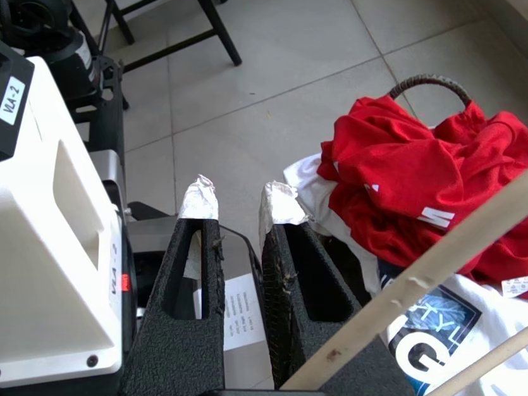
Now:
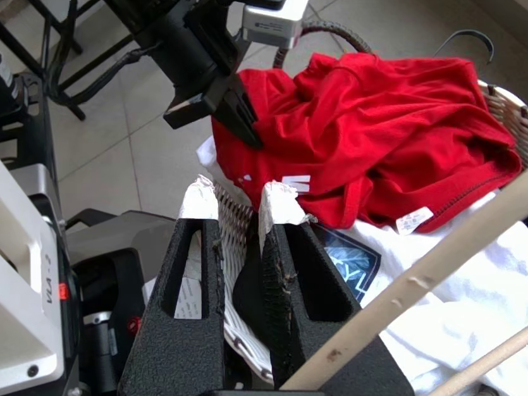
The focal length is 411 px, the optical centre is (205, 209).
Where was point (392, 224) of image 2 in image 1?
[495, 285]
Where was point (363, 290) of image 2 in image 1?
[455, 342]
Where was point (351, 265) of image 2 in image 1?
[446, 315]
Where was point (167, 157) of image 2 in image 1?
[210, 164]
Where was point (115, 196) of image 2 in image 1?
[156, 193]
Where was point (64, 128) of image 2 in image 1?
hidden
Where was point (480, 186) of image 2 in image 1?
out of view
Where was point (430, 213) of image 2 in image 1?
out of view
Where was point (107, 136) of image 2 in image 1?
[149, 131]
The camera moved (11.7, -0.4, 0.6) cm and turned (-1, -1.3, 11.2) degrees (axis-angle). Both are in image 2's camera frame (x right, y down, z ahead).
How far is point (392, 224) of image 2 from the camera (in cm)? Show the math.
Same point in image 1: (495, 285)
Lens distortion: small
Corrected for the turn = (495, 285) rotated by (1, 1.3, -11.2) degrees = (517, 219)
Shift in x = 517 - 392 = 125 px
Pixels from centre = 517 - 205 = 312 px
Depth = (focal length * move right - pixels from centre * move ahead) / shift = (411 * 11.7 - 312 * 0.6) / 125 = (4808.7 - 187.2) / 125 = 4621.5 / 125 = 37.0 cm
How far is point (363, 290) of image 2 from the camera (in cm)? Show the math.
Same point in image 1: (455, 342)
Lens distortion: small
Corrected for the turn = (455, 342) rotated by (1, 1.3, -11.2) degrees = (487, 284)
Shift in x = 487 - 363 = 124 px
Pixels from centre = 487 - 205 = 282 px
Depth = (focal length * move right - pixels from centre * move ahead) / shift = (411 * 11.7 - 282 * 0.6) / 124 = (4808.7 - 169.2) / 124 = 4639.5 / 124 = 37.4 cm
